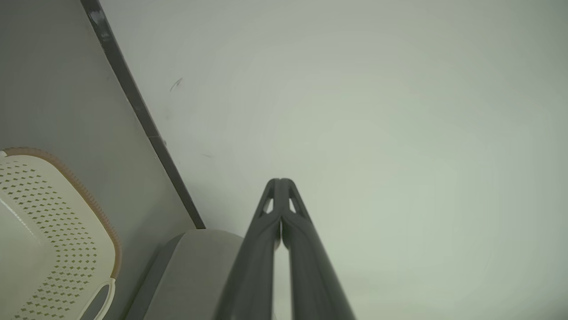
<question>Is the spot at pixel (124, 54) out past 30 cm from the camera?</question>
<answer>yep</answer>
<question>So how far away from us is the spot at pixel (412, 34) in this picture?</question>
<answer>59.0 cm</answer>
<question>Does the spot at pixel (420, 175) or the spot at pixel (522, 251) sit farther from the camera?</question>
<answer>the spot at pixel (522, 251)</answer>
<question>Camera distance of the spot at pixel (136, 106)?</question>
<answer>71.4 cm</answer>
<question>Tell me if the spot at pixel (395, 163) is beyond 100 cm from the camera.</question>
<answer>nope</answer>
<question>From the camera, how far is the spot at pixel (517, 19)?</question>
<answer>54.4 cm</answer>
